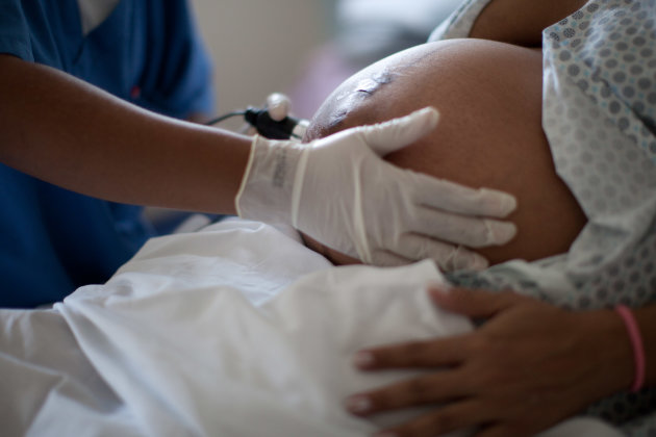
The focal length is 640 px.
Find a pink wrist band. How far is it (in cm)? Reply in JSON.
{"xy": [635, 345], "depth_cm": 44.0}
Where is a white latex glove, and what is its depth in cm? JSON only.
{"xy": [373, 198], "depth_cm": 50.3}
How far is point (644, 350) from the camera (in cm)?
44.0
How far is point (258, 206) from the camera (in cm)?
52.9
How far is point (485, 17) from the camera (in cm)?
67.8
